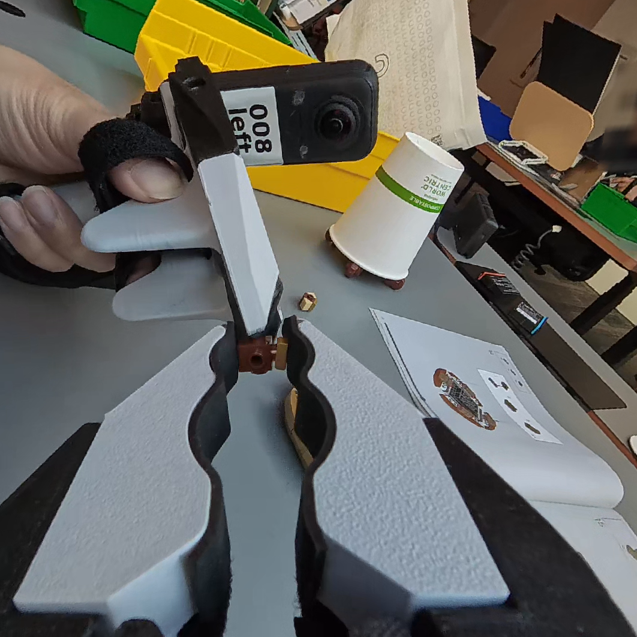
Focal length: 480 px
Camera distance of pixel (626, 612)?
A. 32.0 cm B. 19.0 cm C. 54.1 cm D. 91.3 cm
Answer: A
Pixel (520, 318) is how far from the camera?
A. 63.1 cm B. 157.4 cm C. 99.7 cm
Answer: A
In the actual world, pixel (23, 299) is how far from pixel (520, 318)?
A. 36.9 cm B. 83.8 cm C. 55.6 cm
Answer: C
Report the depth value at pixel (470, 604).
A. 4.2 cm B. 2.8 cm C. 6.2 cm
Answer: C
Please give distance of pixel (55, 164) from pixel (470, 604).
A. 51.5 cm B. 20.7 cm C. 81.2 cm D. 32.7 cm
Answer: B
What depth does the camera see pixel (23, 299) at?
A. 14.1 cm B. 25.5 cm
Answer: B
